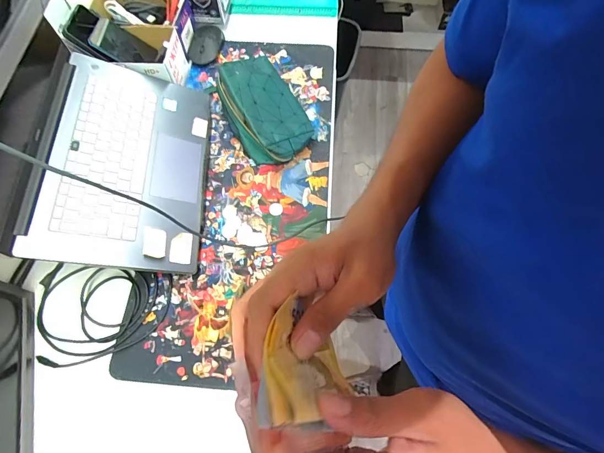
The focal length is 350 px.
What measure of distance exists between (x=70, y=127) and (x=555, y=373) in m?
0.64

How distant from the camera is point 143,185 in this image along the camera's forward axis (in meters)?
0.55

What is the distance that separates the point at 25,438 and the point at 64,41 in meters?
0.60

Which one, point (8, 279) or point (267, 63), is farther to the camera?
point (267, 63)

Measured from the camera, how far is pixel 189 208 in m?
0.57

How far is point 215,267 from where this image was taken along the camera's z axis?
56.3 cm

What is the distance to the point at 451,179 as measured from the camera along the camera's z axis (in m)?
0.28

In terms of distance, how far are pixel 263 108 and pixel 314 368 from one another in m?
0.49

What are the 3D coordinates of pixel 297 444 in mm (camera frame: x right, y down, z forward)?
(-3, 127, 204)

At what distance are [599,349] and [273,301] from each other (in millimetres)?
176

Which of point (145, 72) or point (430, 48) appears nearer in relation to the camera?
point (145, 72)

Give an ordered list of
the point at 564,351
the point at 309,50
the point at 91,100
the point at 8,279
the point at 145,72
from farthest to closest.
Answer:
the point at 309,50
the point at 145,72
the point at 91,100
the point at 8,279
the point at 564,351

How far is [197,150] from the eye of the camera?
2.044 ft

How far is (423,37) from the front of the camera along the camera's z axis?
1.74 metres

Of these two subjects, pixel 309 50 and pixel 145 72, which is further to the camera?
pixel 309 50

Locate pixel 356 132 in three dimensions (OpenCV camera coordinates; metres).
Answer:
(0.245, -0.424, 1.589)

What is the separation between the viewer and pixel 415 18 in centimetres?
168.6

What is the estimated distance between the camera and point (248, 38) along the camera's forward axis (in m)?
0.82

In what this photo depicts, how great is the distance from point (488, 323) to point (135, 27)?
742mm

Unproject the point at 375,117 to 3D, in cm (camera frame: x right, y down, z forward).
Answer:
(34.1, -51.1, 164.4)

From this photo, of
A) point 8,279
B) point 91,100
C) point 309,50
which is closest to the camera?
point 8,279

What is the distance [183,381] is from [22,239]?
0.923ft

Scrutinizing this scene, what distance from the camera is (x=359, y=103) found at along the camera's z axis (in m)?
1.64
